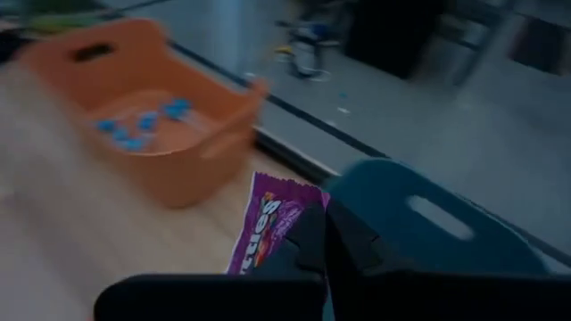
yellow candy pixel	no yellow candy in view
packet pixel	<266, 226>
